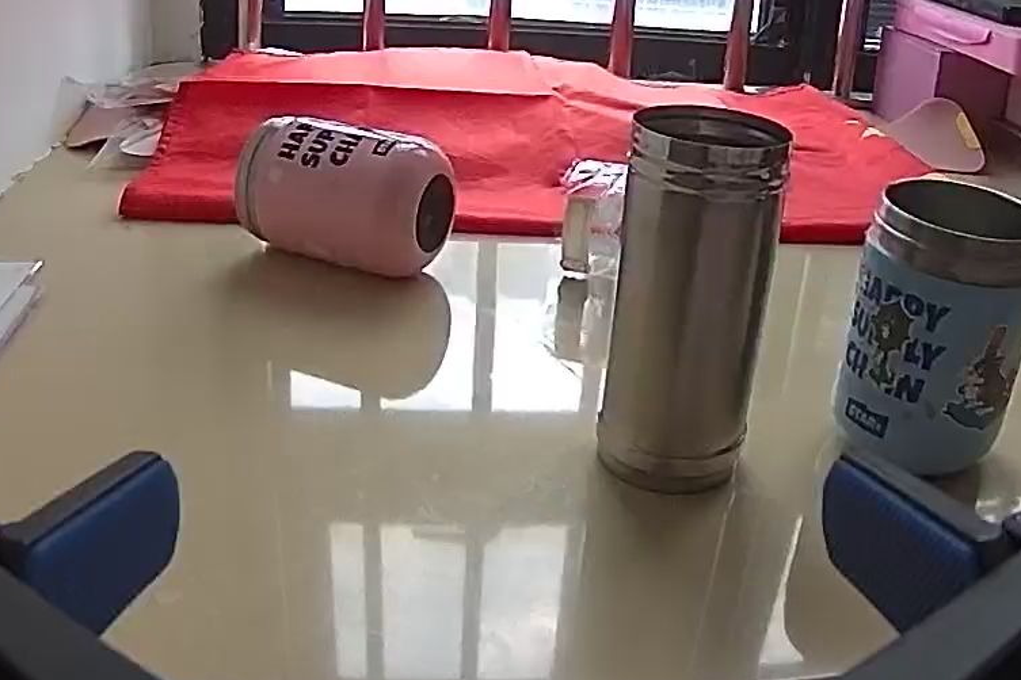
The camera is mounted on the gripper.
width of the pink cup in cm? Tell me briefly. Maybe 8.0 centimeters.
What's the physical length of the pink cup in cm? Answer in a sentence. I'd guess 13.1 centimeters.
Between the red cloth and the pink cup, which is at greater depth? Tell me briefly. Looks like the red cloth.
